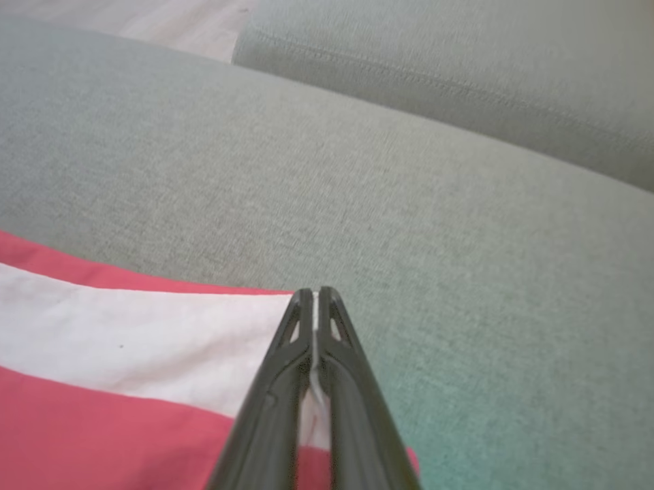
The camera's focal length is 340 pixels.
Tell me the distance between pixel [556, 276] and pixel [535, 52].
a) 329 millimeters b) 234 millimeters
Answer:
a
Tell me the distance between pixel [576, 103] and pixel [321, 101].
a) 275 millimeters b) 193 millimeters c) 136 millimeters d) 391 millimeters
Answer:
a
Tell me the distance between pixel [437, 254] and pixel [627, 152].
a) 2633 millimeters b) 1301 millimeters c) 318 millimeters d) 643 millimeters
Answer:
c
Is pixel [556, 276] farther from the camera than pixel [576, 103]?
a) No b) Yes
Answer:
a
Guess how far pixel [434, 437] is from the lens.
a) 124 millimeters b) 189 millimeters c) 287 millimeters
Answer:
a
